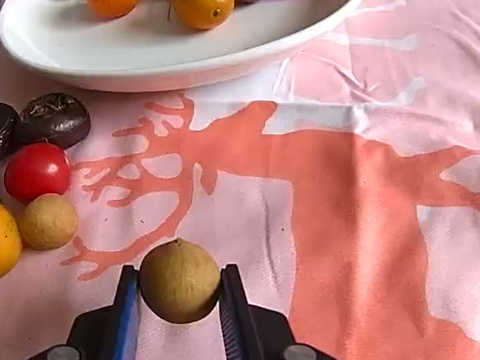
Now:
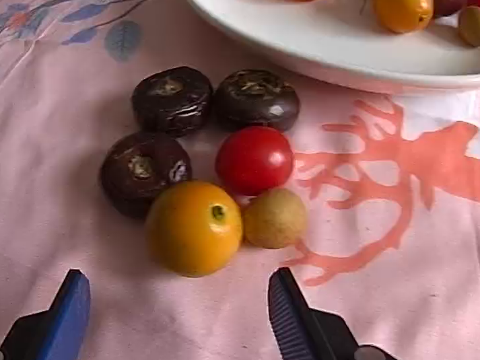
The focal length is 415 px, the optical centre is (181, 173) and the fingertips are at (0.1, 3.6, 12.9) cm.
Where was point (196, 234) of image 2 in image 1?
out of view
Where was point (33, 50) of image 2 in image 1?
out of view
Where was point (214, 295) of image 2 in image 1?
[7, 295]
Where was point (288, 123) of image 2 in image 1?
[75, 136]
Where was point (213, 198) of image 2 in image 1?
out of view
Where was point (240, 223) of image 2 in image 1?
[14, 230]
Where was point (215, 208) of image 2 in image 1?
out of view
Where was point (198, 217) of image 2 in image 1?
out of view
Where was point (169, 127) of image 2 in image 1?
out of view
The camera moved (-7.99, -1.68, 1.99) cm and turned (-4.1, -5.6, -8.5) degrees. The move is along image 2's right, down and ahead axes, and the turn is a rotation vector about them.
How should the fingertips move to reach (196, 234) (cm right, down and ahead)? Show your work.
Same point in image 1: out of view, so can't triangulate
Depth by eye ≈ 14.4 cm
Right of the camera = (x - centre x) * depth / focal length = (196 - 181) * 14.4 / 415 = 0.5 cm
Down from the camera = (y - centre y) * depth / focal length = (234 - 173) * 14.4 / 415 = 2.1 cm
From the fingertips = (right, down, depth) - fingertips = (0.5, 2.1, 14.4) - (0.1, 3.6, 12.9) = (0.4, -1.5, 1.5) cm
Between the fingers? no
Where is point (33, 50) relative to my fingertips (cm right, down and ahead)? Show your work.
Same point in image 1: out of view, so can't triangulate
Depth by eye ≈ 27.6 cm
Right of the camera ≈ -10.6 cm
Down from the camera ≈ -8.9 cm
From the fingertips = (right, down, depth) - fingertips = (-10.6, -8.9, 27.6) - (0.1, 3.6, 12.9) = (-10.7, -12.5, 14.7) cm
Between the fingers? no
